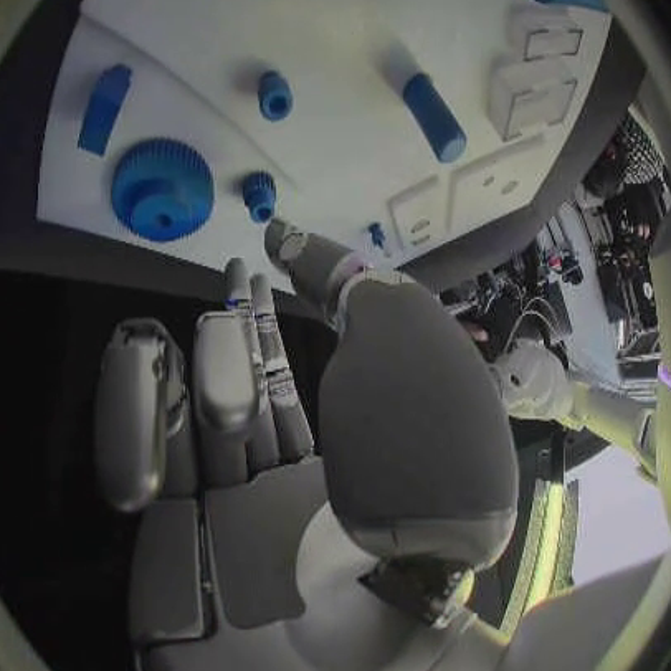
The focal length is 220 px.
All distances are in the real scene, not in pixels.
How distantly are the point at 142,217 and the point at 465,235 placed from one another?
0.38 metres

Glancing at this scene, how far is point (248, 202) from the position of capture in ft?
0.39

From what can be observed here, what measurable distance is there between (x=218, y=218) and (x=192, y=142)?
0.06m

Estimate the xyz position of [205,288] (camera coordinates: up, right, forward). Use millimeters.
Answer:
(44, -149, 226)

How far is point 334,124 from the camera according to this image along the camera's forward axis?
9.5 centimetres

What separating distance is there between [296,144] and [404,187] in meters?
0.11

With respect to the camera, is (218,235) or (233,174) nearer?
(233,174)

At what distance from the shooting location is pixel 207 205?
0.353 feet

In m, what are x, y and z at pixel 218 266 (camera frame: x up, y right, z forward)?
(0.053, -0.110, 0.189)

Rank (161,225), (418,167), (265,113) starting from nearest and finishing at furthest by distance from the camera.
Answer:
(265,113) < (161,225) < (418,167)

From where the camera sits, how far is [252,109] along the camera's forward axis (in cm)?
7.2

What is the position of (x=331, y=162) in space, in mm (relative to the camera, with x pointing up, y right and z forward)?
(86, -1, 122)

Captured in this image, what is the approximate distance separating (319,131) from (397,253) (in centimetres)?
21.8

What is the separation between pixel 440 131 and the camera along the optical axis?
2.93 inches

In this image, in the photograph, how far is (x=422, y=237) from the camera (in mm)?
253

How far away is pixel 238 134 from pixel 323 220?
0.10m

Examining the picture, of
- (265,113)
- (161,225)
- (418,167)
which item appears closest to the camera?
(265,113)

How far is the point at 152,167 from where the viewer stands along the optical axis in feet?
0.23

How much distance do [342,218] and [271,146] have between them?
10.5 centimetres

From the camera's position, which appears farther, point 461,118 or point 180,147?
point 461,118

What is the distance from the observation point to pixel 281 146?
9.6 centimetres

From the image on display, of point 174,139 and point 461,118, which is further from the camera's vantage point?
point 461,118

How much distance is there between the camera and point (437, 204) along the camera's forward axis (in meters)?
0.20
